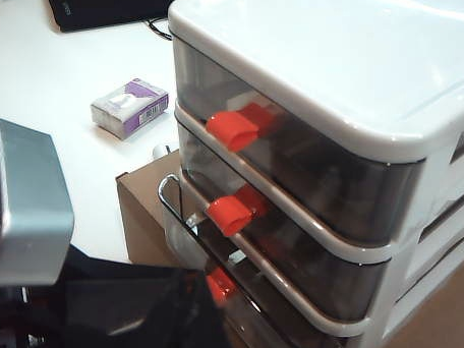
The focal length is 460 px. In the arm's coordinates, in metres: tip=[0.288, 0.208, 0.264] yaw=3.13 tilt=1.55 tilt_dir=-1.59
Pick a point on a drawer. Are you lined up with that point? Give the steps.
Drawer: at (335, 183)
Where the gripper would land, going straight down: below the image
Offset right in the image ~ 0.046 m
Offset up in the image ~ 0.066 m
Image right, in the arm's axes = (cos(yaw), sin(yaw)) = (cos(3.13), sin(3.13)) = (-1.000, 0.012)
Image up, in the arm's axes = (-sin(yaw), cos(yaw)) = (-0.012, -1.000)
Move = offset right * image right + offset up * image up = 0.046 * (-1.000, 0.012) + 0.066 * (-0.012, -1.000) = (-0.047, -0.065) m
Goal = tip + move = (0.288, 0.208) + (-0.047, -0.065) = (0.241, 0.143) m
Distance to move = sqrt((-0.047)**2 + (-0.065)**2) = 0.080 m
Lined up (within 0.02 m)? 0.080 >= 0.02, so no
